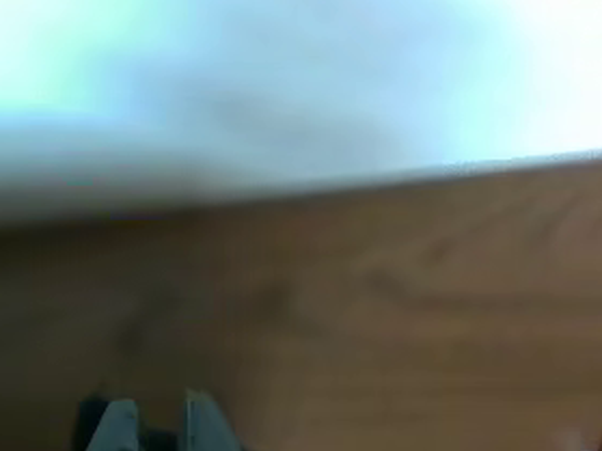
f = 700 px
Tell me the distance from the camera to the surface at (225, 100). Approx. 37.5 cm
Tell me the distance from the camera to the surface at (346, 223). Approx. 48.1 cm
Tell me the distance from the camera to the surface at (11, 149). Approx. 37.2 cm
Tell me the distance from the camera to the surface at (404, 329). Approx. 45.5 cm
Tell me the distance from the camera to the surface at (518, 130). Approx. 47.5 cm
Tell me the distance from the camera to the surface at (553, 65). Approx. 41.4 cm
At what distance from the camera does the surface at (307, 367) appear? Approx. 43.5 cm
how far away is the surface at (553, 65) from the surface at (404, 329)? Approx. 17.4 cm
